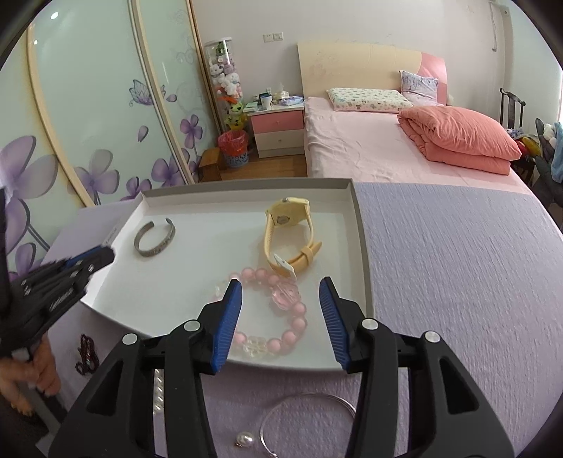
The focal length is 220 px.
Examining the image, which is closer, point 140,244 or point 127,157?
point 140,244

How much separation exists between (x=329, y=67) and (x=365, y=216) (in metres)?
1.885

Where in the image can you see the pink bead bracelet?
[278,317]

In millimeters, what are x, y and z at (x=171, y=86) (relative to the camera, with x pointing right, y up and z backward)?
(-782, 1018, -1157)

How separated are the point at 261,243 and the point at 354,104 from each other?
1.546 m

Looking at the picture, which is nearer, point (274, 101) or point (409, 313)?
point (409, 313)

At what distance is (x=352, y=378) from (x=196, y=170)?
5.764 ft

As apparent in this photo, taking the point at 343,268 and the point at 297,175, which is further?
the point at 297,175

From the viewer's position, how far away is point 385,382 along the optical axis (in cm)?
4.7

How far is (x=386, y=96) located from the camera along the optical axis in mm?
1353

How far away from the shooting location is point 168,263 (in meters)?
0.234

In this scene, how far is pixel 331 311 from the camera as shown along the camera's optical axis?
0.094 meters

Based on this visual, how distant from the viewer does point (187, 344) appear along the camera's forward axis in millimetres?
64

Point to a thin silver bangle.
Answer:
(306,419)

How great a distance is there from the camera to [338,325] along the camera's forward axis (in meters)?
0.081

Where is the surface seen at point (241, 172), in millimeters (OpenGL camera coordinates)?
(-329, 481, -1784)

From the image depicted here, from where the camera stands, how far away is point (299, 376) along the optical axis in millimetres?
139

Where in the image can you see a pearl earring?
(245, 439)

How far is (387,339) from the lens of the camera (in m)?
0.065

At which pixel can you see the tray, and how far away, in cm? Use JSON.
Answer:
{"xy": [362, 247], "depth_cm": 18.3}

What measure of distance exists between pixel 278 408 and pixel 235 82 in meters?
2.063

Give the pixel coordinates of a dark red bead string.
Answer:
(86,354)

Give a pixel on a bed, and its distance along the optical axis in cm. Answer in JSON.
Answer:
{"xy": [387, 148], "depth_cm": 96.5}
